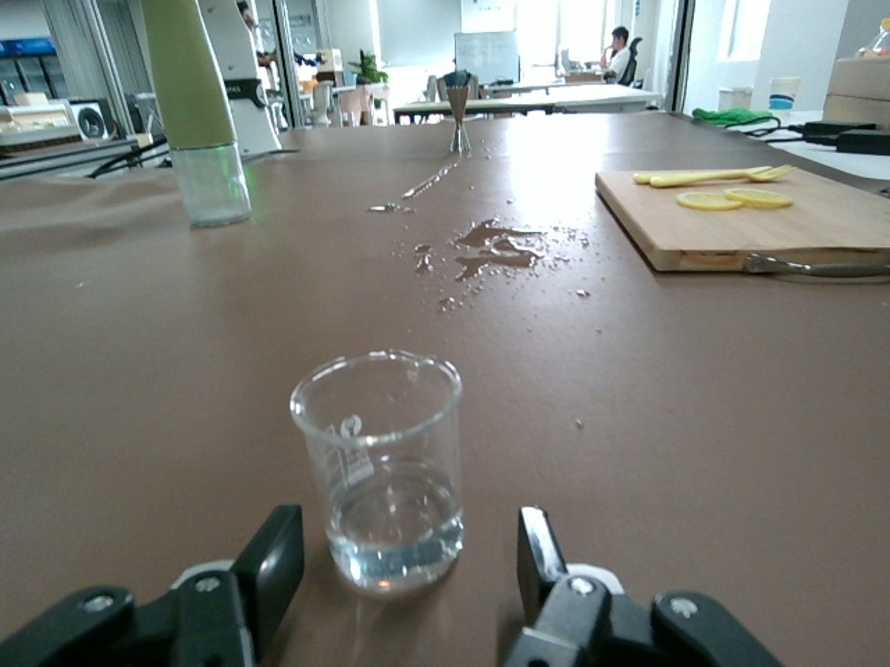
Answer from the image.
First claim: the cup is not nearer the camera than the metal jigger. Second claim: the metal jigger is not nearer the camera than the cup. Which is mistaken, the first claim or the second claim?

The first claim

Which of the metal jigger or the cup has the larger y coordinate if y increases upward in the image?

The metal jigger

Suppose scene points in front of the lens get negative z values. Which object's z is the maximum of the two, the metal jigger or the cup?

The cup

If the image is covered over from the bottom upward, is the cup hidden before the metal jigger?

Yes

